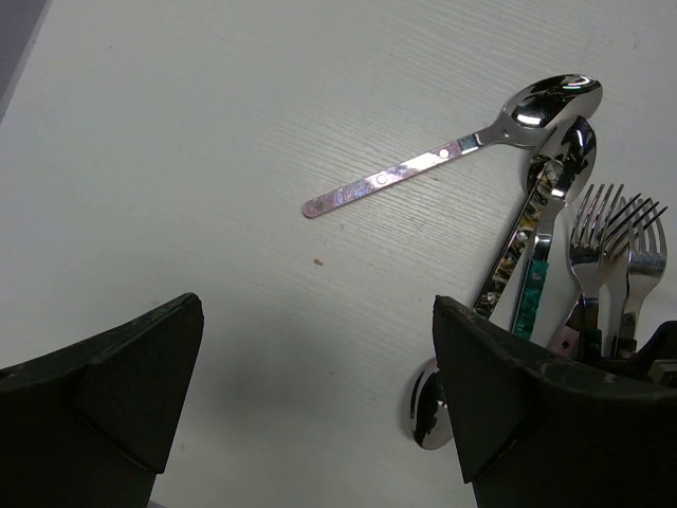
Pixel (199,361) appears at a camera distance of 30 cm.
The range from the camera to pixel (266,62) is 29 cm.
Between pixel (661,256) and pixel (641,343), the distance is 6 cm.
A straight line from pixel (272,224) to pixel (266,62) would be 12 cm long.
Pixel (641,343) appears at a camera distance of 29 cm.
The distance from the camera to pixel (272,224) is 29 cm.
